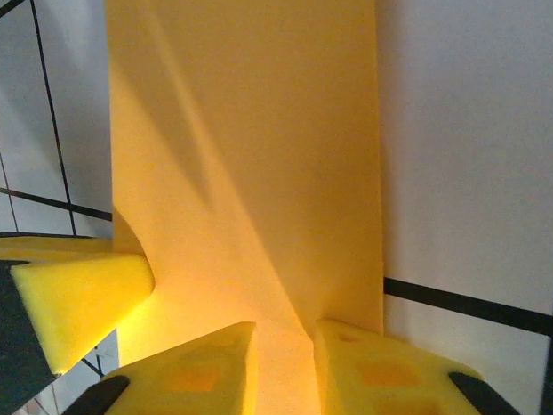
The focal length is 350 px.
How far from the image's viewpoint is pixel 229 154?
9.8 cm

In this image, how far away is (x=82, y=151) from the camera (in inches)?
6.26

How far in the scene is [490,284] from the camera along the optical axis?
0.065 meters

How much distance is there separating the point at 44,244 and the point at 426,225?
0.434ft

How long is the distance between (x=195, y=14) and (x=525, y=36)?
79mm

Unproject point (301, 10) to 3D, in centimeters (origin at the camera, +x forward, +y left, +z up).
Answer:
(7.7, -0.6, 4.3)

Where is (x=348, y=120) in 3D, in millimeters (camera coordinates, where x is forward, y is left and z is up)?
(75, -15, 19)

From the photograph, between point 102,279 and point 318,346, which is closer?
point 318,346

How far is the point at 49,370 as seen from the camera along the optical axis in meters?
0.101

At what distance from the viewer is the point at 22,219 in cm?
23.5

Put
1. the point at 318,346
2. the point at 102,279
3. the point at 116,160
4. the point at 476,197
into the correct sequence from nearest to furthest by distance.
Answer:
the point at 476,197 < the point at 318,346 < the point at 102,279 < the point at 116,160

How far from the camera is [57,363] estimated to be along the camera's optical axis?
10.1 centimetres

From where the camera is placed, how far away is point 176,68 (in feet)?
0.344

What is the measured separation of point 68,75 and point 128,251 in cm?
8.4

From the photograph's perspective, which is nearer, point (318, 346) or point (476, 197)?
point (476, 197)

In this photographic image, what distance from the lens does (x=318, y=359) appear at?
0.285ft

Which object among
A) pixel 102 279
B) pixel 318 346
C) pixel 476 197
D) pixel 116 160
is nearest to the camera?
pixel 476 197

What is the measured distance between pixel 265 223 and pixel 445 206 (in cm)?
4.6

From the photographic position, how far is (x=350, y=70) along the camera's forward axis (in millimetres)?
72

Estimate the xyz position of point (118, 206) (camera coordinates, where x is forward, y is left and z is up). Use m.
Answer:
(0.137, 0.062, 0.001)

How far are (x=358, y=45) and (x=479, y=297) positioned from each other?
55mm

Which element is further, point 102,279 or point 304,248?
point 102,279
